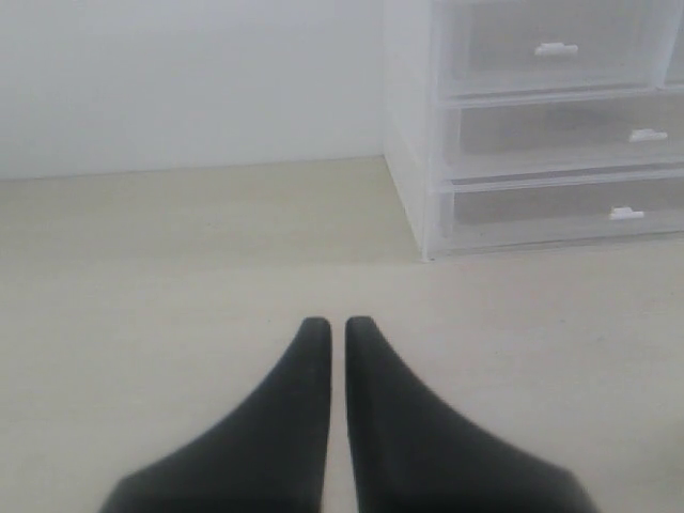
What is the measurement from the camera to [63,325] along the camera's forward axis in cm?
42.8

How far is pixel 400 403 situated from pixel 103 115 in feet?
2.154

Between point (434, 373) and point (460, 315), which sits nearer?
point (434, 373)

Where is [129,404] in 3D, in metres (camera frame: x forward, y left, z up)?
(0.354, 0.140, -0.115)

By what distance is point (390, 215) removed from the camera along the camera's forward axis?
21.92 inches

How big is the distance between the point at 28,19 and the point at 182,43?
16.4 centimetres

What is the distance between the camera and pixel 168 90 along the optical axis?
62.8 cm

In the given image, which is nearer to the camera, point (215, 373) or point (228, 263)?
point (215, 373)

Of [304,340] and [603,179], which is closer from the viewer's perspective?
[304,340]

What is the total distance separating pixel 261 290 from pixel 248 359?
8.3 cm

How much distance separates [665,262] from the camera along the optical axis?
18.23 inches

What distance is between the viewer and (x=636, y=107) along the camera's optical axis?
427 millimetres

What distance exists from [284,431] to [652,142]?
47.1cm

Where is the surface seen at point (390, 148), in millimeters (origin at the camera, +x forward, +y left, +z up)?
(620, -60, 100)

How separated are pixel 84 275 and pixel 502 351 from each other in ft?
1.216

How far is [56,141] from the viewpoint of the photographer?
2.146 ft

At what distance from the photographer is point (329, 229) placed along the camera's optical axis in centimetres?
53.7

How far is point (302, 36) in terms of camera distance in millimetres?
603

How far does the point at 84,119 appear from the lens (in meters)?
0.641

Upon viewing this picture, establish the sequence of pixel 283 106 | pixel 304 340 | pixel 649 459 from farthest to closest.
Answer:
pixel 283 106, pixel 649 459, pixel 304 340

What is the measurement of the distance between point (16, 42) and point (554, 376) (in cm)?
63.6

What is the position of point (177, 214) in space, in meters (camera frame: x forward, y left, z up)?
(0.581, 0.179, 0.020)

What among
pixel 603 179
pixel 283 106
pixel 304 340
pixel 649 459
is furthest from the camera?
pixel 283 106
